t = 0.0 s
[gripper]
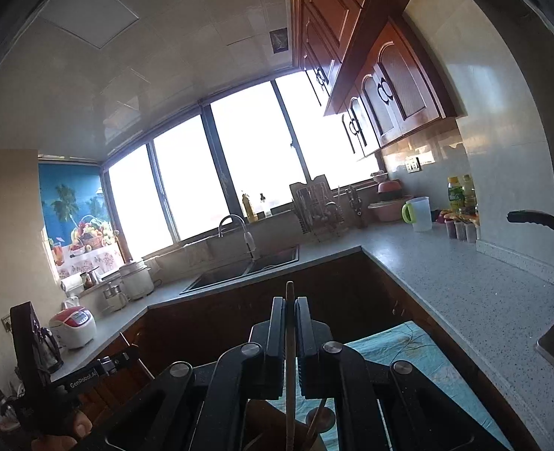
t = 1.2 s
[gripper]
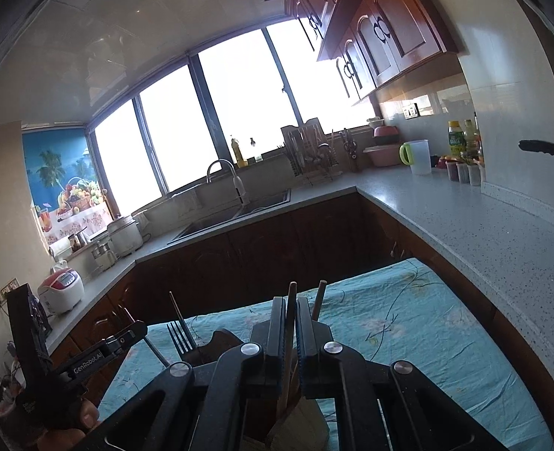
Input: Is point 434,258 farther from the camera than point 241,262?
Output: no
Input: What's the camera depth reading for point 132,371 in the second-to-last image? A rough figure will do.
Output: About 94 cm from the camera.
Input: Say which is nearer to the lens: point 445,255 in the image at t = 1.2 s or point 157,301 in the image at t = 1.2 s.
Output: I'd say point 445,255 in the image at t = 1.2 s.
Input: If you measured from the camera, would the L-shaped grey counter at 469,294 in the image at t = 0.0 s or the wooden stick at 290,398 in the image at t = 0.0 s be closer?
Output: The wooden stick is nearer.
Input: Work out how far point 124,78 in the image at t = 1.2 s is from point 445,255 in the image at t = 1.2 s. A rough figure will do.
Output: I'd say 247 cm.
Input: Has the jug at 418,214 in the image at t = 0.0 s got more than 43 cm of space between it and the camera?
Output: yes
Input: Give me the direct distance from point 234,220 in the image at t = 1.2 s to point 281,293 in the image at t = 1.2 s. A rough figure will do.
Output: My estimate is 50 cm.
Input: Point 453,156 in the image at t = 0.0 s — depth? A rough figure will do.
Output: Around 85 cm.
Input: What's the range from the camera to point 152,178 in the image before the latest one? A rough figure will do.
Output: That's 201 cm.
